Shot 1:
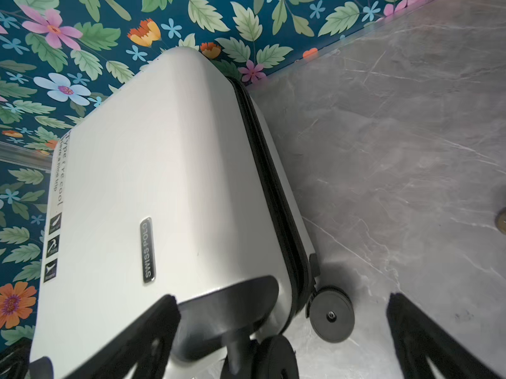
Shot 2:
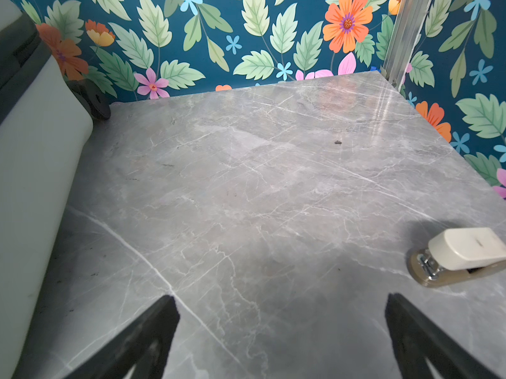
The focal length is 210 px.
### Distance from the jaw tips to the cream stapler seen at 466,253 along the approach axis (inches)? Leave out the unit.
1.7

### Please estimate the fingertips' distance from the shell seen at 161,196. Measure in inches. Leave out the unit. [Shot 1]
6.4

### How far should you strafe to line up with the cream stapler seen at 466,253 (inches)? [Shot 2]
4.8 right

